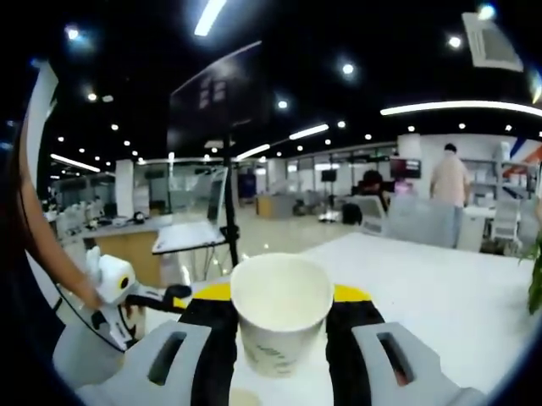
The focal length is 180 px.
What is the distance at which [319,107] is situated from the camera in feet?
11.44

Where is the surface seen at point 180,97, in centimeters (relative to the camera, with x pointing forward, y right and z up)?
(64.9, -47.1, 51.7)

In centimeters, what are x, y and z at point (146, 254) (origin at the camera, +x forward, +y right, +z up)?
(143.2, -137.6, -50.2)

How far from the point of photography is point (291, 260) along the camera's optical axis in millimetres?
107

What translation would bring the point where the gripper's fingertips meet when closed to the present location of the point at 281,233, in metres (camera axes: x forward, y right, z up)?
(4.034, 0.043, -0.604)

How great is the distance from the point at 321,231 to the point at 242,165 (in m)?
3.67

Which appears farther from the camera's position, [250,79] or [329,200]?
[329,200]

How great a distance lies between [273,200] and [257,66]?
5182mm

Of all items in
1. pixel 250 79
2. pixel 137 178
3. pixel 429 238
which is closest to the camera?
pixel 250 79

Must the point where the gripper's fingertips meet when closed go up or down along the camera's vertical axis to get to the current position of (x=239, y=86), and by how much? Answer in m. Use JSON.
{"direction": "up", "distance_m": 0.460}

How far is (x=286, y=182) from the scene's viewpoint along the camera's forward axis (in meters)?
6.08

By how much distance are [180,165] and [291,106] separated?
15.210ft

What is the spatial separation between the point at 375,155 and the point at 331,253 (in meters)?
5.37

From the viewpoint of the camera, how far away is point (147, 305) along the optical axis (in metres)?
0.22

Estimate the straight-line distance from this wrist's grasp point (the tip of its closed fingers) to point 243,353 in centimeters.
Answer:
29.7

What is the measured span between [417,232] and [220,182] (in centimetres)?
104.8

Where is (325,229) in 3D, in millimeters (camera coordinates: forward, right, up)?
(4353, 1154, -599)

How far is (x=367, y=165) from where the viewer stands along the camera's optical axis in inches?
205.68

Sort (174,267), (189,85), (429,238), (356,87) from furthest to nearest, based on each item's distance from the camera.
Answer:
(356,87)
(174,267)
(429,238)
(189,85)

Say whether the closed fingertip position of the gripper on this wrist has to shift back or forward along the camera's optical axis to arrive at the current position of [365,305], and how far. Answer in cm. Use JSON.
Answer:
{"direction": "back", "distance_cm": 5.4}

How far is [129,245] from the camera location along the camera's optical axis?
135.9 centimetres

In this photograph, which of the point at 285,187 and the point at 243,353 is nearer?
the point at 243,353

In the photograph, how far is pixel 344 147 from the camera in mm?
5550

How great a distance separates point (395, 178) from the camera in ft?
8.01

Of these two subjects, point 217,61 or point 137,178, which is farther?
point 137,178

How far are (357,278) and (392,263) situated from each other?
214mm

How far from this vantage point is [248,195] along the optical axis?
626.9 cm
